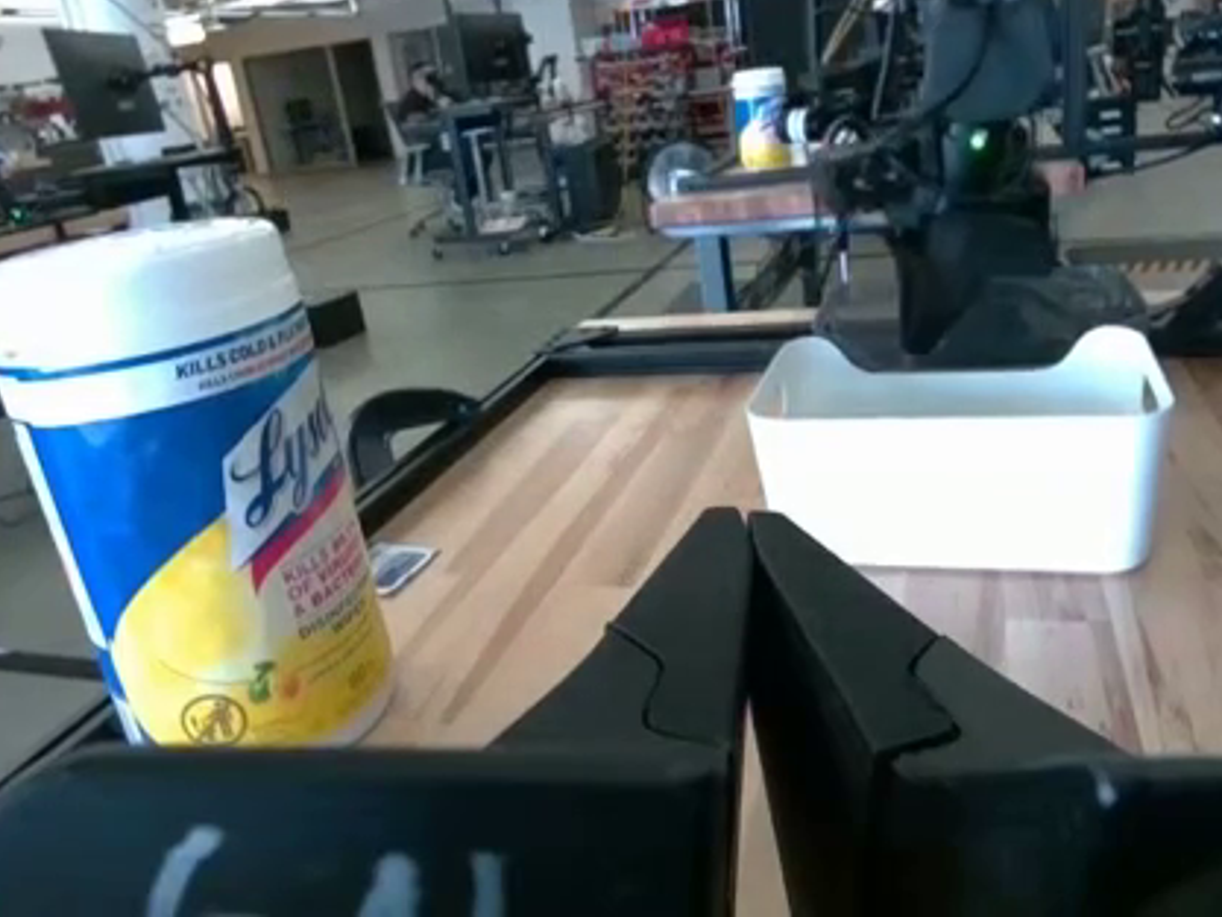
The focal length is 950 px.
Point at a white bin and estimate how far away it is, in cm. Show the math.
Pixel: (936, 467)
Endpoints: (754, 451), (1164, 451)
Size in the image = 1164 - 754 = 410 px
Real size: about 17.8 cm
Distance from the camera = focal length * real size / size in the image = 950 * 17.8 / 410 = 41.2 cm
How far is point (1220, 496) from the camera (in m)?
0.49
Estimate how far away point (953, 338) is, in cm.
54.3
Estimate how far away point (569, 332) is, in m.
0.88
